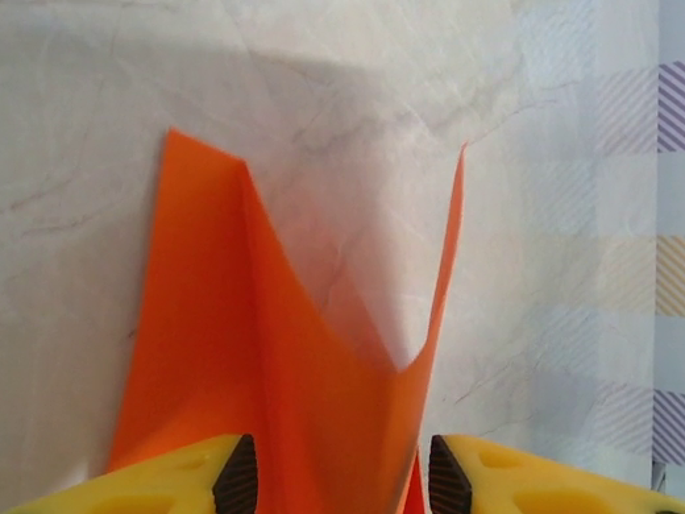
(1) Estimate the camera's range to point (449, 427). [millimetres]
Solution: about 199 mm
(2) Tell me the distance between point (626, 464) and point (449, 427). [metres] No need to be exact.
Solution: about 0.33 m
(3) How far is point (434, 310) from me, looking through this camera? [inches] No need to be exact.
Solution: about 7 in
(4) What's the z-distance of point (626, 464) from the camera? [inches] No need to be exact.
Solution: about 17 in
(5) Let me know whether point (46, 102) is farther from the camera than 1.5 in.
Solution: yes
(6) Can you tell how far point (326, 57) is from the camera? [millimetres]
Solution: about 139 mm
